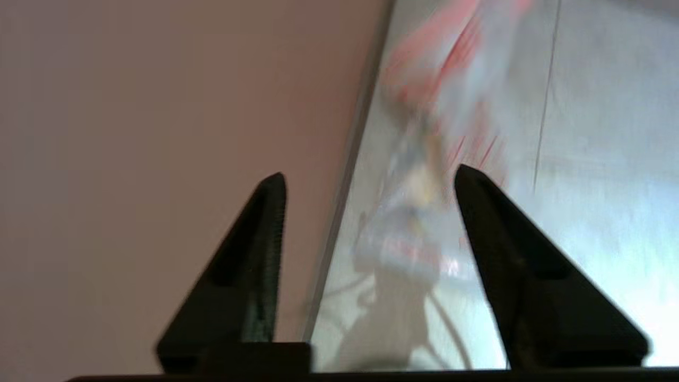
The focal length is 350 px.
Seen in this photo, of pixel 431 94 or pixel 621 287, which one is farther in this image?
pixel 431 94

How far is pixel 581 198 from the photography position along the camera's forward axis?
1.544ft

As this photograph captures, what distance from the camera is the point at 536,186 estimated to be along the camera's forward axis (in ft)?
1.617

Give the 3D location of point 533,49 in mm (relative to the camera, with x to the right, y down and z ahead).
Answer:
(310, -229, 538)

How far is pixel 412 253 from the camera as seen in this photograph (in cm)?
52.6

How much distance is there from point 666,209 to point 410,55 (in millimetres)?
426

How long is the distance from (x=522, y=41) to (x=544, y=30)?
0.034 metres

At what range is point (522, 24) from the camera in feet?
1.818

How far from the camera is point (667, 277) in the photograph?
0.422m

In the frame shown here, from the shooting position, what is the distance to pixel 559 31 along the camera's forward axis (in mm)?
531

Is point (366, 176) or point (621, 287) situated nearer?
point (621, 287)

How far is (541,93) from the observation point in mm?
519

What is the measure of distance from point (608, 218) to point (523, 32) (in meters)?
0.313

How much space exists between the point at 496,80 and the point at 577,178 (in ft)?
0.629

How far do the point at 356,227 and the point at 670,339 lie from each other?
0.414 m

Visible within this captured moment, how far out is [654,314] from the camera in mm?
419

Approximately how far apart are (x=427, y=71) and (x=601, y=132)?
0.894ft

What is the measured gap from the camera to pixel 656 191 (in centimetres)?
44.4

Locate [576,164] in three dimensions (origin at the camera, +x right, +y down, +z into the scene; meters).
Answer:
(0.339, -0.044, 0.482)

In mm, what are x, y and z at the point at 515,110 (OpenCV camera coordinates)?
(275, -131, 526)
